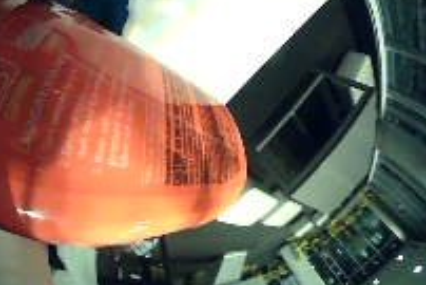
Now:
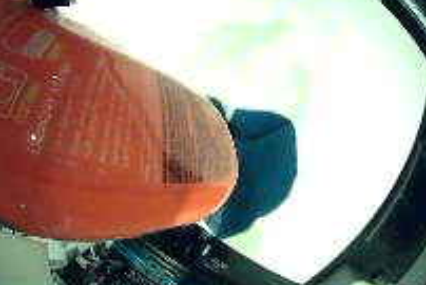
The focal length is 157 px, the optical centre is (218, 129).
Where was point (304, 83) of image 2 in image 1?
out of view
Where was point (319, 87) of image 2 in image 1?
out of view
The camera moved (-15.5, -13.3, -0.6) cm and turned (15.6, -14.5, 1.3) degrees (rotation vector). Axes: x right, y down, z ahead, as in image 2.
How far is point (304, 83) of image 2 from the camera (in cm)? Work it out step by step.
In image 1: out of view, so can't triangulate
Estimated depth ≈ 37.1 cm
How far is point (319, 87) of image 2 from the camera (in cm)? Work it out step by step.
In image 1: out of view, so can't triangulate
Estimated depth ≈ 36.9 cm
